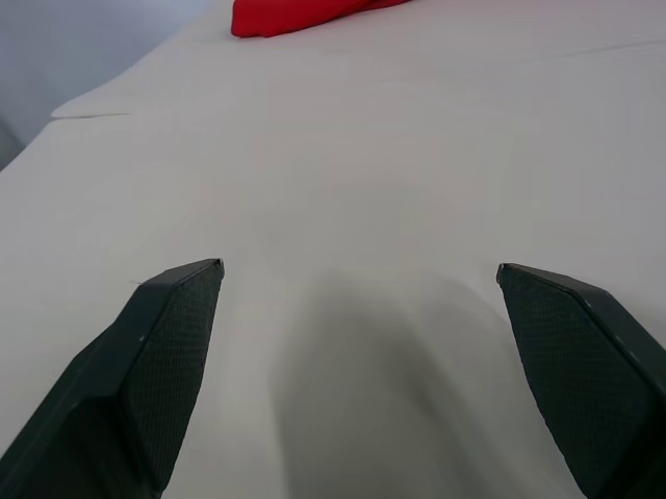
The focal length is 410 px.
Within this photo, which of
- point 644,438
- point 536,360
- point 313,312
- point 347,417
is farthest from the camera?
point 313,312

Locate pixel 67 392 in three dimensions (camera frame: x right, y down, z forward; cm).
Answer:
(-3.7, 2.0, 5.6)

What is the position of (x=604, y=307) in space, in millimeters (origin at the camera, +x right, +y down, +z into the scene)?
(47, 10, 70)

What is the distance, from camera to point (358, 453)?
96 millimetres

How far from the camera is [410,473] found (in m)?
0.090

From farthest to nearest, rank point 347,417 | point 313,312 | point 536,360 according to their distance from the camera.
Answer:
point 313,312 → point 347,417 → point 536,360

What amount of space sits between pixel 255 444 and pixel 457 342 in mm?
59

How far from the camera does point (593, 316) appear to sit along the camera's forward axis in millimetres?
68

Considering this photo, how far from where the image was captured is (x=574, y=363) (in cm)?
7.0

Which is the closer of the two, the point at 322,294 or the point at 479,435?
the point at 479,435

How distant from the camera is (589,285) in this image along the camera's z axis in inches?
3.01

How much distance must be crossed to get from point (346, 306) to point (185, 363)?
0.062 metres

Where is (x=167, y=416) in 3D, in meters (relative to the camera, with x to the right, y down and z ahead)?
(-0.028, 0.028, 0.068)

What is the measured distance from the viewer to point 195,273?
8.4cm

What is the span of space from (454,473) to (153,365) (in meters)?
0.066

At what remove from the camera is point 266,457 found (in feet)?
0.321

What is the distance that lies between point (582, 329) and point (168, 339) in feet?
0.230

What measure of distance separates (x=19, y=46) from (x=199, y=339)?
1052 millimetres

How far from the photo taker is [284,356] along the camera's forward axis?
11.9 centimetres

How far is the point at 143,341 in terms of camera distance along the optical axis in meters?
0.062

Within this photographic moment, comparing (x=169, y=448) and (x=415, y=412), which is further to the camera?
(x=415, y=412)

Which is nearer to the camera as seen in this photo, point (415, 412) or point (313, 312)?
point (415, 412)
